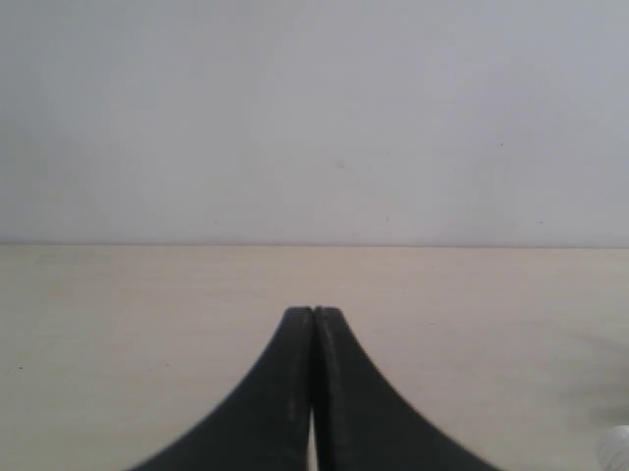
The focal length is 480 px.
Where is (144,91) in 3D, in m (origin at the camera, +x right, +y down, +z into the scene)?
(-0.204, -0.148, 0.591)

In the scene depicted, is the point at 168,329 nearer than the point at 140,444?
No

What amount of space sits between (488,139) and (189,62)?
40.3cm

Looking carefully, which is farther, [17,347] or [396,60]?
[396,60]

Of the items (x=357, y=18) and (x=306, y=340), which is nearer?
(x=306, y=340)

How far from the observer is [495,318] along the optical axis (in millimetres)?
548

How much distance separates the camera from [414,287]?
604 millimetres

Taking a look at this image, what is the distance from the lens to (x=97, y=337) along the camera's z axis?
0.481 metres

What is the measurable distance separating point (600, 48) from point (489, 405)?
47.5 centimetres

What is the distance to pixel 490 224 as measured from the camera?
28.38 inches

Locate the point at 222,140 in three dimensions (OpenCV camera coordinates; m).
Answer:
(-0.117, -0.095, 0.626)

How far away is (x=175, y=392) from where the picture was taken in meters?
0.413

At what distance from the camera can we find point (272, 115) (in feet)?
2.025

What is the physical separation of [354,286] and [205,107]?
0.290m

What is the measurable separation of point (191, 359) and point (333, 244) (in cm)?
30.9

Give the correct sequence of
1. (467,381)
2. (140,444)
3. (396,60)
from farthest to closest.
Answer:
1. (396,60)
2. (467,381)
3. (140,444)

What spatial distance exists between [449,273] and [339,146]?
224 millimetres

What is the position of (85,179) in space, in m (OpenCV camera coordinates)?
(-0.295, -0.045, 0.634)

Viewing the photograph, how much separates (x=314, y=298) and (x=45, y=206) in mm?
380

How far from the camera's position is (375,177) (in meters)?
0.670

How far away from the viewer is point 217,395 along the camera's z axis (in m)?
0.412

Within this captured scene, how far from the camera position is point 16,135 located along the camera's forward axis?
601mm

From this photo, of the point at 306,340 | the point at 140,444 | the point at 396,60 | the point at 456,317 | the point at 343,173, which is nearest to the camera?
the point at 306,340
